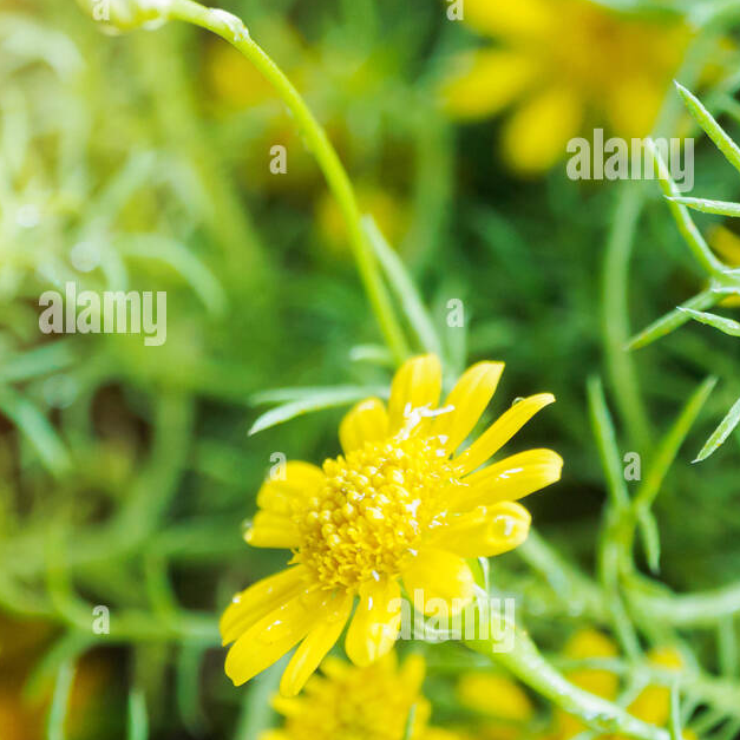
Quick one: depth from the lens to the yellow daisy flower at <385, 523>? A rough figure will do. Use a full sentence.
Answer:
The camera is separated from the yellow daisy flower at <385, 523> by 9 centimetres.
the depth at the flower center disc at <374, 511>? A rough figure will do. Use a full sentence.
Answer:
The camera is separated from the flower center disc at <374, 511> by 9 centimetres.
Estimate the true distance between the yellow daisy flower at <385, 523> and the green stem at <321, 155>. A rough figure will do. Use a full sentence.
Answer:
The distance separating the yellow daisy flower at <385, 523> and the green stem at <321, 155> is roughly 2 centimetres.
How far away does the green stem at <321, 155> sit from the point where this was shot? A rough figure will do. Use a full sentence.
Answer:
From the look of it, the green stem at <321, 155> is 9 centimetres from the camera.
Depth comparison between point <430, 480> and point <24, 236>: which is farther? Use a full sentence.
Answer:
For point <430, 480> versus point <24, 236>, the deeper object is point <24, 236>.
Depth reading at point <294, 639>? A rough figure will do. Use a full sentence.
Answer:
Relative to the camera, point <294, 639> sits at a depth of 9 centimetres.
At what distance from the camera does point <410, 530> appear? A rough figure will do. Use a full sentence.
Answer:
The z-distance from the camera to point <410, 530> is 9 centimetres.
